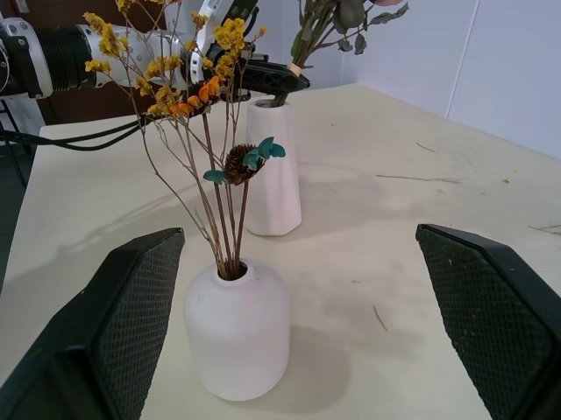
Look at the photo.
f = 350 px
Operator: Please check if the short rounded white vase located at <238, 318>'s width goes beyond 4 centimeters. Answer yes or no.
Robot: Yes.
Operator: distance camera the short rounded white vase located at <238, 318>
Answer in centimetres.
Robot: Approximately 20.5 centimeters.
